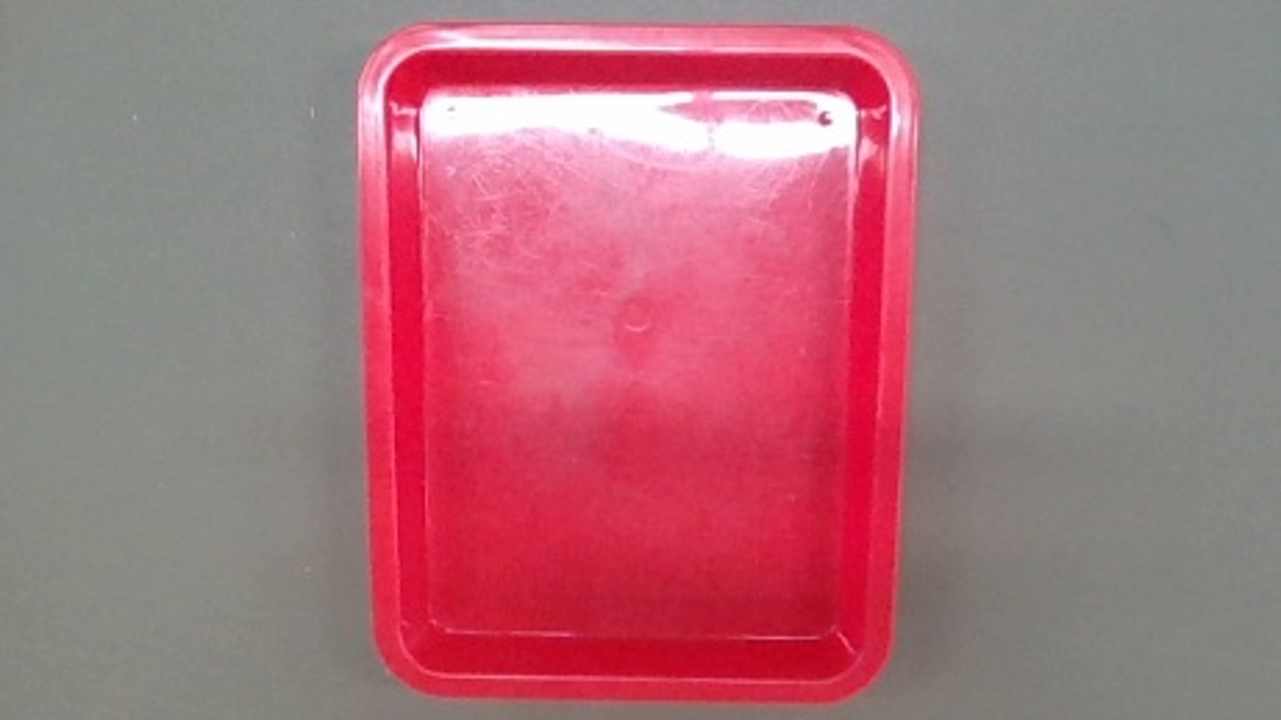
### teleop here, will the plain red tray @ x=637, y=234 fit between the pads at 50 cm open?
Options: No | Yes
Yes

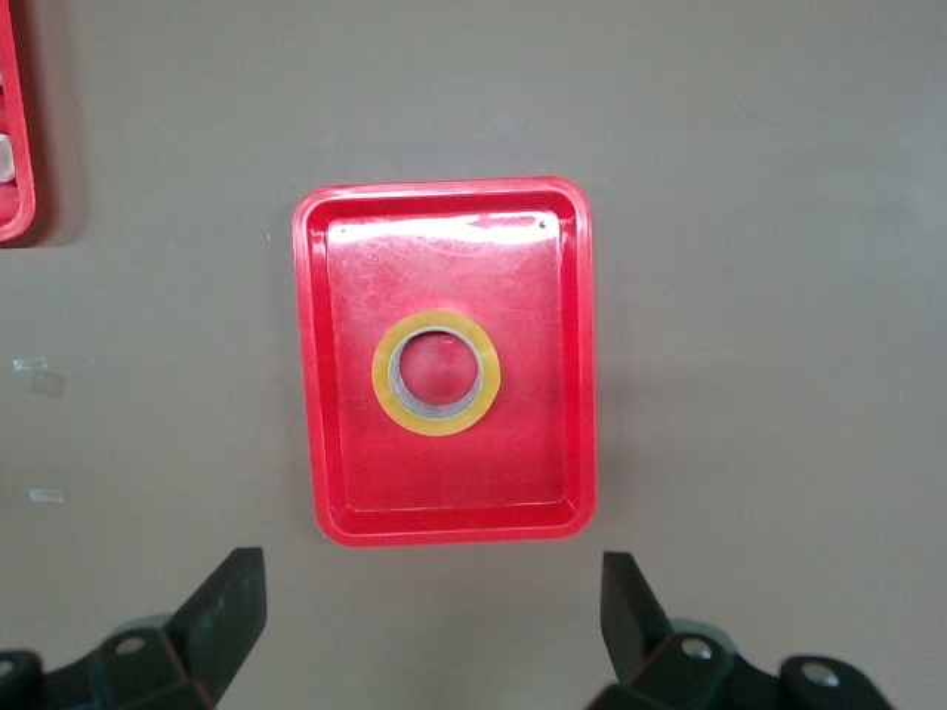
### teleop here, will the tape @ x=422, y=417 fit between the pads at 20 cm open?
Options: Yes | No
Yes

